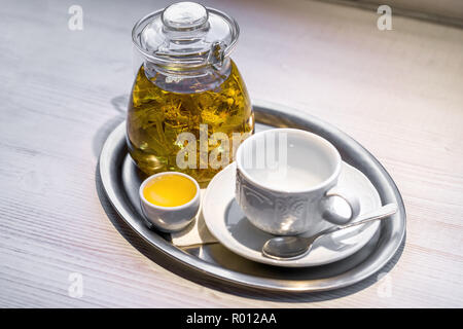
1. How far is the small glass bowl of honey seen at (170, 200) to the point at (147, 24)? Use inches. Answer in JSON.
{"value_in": 6.5}
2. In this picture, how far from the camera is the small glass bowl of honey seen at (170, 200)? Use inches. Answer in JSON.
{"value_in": 28.1}
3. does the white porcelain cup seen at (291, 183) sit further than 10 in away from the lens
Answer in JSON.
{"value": true}
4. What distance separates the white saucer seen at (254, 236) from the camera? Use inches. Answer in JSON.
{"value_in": 27.4}
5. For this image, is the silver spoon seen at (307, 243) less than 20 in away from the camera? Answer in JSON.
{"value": false}
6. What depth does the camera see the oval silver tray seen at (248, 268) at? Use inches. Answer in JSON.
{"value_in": 26.8}
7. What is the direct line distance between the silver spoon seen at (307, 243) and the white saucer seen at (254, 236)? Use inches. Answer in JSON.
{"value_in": 1.8}
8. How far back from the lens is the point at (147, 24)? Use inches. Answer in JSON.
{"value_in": 29.5}
